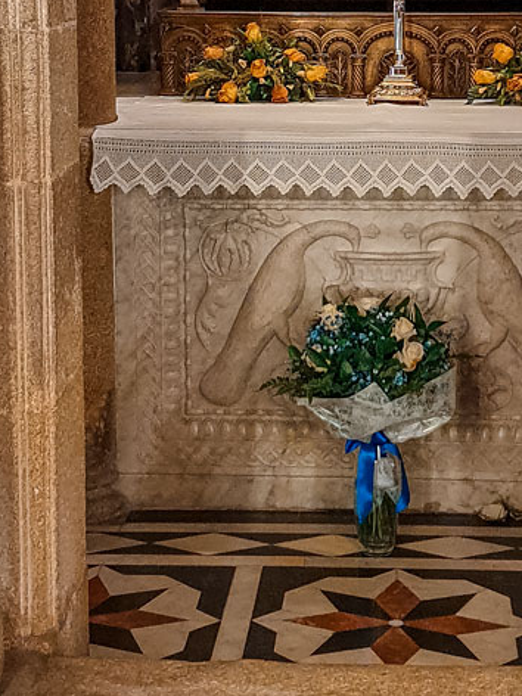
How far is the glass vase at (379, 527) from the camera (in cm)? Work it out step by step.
Endpoints: (379, 491), (376, 556)
Physical size ≈ 21.2 cm
Apparent size = √((379 - 376)² + (556 - 491)²) = 65 px
Focal length ≈ 1490 px
Distance from the camera = focal length × physical size / apparent size = 1490 × 21.2 / 65 = 486.0 cm
